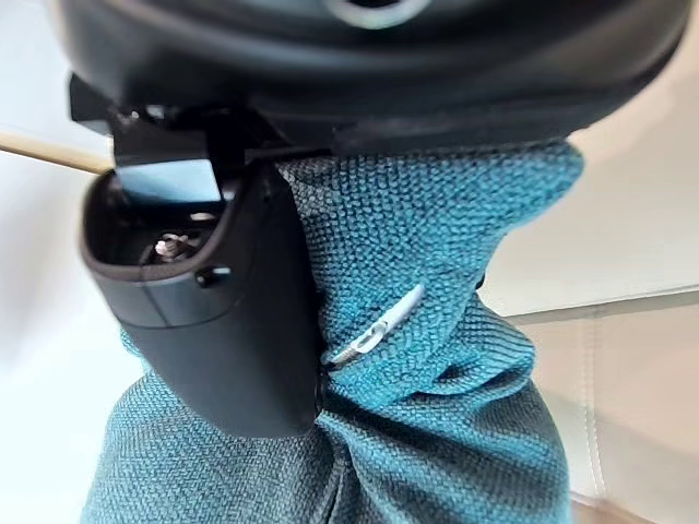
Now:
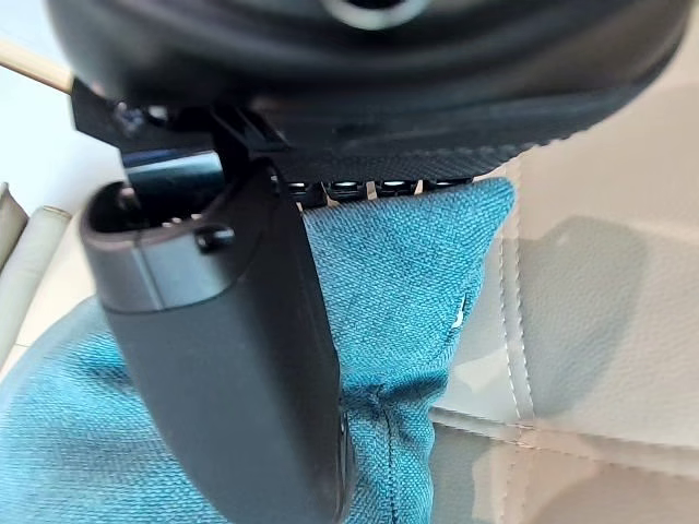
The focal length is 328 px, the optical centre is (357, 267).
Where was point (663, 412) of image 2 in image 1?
[633, 491]
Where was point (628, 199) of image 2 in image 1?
[626, 396]
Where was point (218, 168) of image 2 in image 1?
moved
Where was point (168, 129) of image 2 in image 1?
on the gripper
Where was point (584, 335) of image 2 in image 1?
[606, 453]
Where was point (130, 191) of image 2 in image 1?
on the gripper
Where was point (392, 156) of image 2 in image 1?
on the gripper
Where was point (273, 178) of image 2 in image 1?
on the gripper
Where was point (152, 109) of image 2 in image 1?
on the gripper
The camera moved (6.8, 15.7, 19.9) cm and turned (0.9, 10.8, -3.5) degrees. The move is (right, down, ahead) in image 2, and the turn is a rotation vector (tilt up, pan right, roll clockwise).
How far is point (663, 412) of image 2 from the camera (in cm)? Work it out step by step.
Same point in image 1: (633, 491)
Lens distortion: small
Corrected for the turn = (633, 491) rotated by (-0.9, -10.8, 3.5) degrees = (531, 484)
Disparity in x = 531 - 663 = -132 px
Pixels from centre = 531 - 357 = 174 px
Depth = (focal length × move right - pixels from centre × move ahead) / disparity = (328 × 6.8 - 174 × 19.9) / (-132) = (2230.4 - 3462.6) / (-132) = -1232.2 / (-132) = 9.3 cm
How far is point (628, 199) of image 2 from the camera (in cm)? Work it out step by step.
Same point in image 1: (626, 396)
Lens distortion: small
Corrected for the turn = (626, 396) rotated by (-0.9, -10.8, 3.5) degrees = (530, 399)
Disparity in y = 399 - 199 = 200 px
Pixels from centre = 399 - 267 = 132 px
Depth = (focal length × move down - pixels from centre × move ahead) / disparity = (328 × 15.7 - 132 × 19.9) / 200 = (5149.6 - 2626.8) / 200 = 2522.8 / 200 = 12.6 cm
